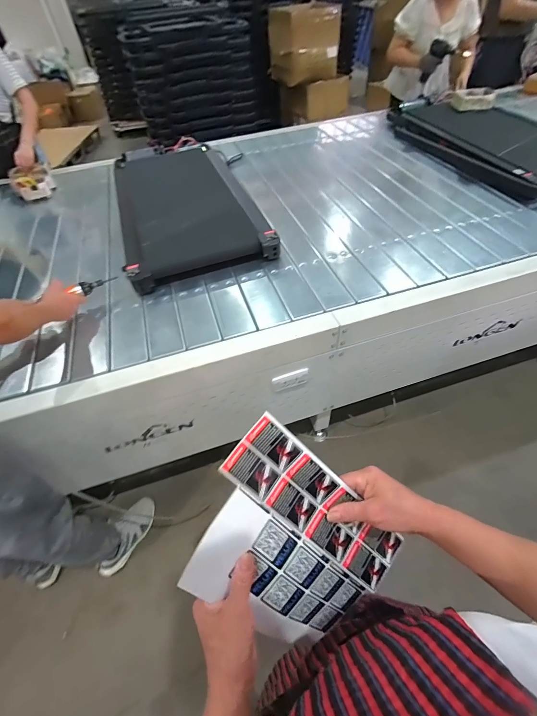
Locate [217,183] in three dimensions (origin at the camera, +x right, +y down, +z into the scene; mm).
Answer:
(-224, -765, 1431)

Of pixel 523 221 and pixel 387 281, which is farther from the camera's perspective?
pixel 523 221

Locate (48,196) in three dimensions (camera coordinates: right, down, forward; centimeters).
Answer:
(-112.9, -82.8, 167.8)

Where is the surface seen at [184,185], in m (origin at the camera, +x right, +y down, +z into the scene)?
(-0.375, -0.769, 1.454)

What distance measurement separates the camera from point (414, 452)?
1800mm

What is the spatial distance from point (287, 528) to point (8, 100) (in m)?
2.454

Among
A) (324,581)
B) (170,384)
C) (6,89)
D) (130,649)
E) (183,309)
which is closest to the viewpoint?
(324,581)

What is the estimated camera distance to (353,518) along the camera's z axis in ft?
1.236

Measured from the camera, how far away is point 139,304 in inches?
40.98

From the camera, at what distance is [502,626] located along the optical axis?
23.6 cm

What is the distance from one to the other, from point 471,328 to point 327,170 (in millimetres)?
1139

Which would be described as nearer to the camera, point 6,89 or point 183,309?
point 183,309

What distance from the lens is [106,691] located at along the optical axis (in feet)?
3.460

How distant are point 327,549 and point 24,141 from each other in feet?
7.668

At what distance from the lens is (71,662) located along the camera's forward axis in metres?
1.088

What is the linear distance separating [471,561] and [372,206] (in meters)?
1.408

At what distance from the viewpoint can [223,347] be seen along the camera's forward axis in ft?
2.973

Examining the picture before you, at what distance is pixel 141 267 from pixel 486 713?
1.112 meters

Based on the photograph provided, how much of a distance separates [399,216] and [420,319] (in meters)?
0.503

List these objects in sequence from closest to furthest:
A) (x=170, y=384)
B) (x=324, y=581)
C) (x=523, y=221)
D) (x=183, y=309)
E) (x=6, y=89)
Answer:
(x=324, y=581) < (x=170, y=384) < (x=183, y=309) < (x=523, y=221) < (x=6, y=89)

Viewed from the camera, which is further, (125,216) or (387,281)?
(125,216)

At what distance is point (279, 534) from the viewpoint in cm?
37.0

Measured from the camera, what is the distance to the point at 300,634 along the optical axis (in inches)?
16.03
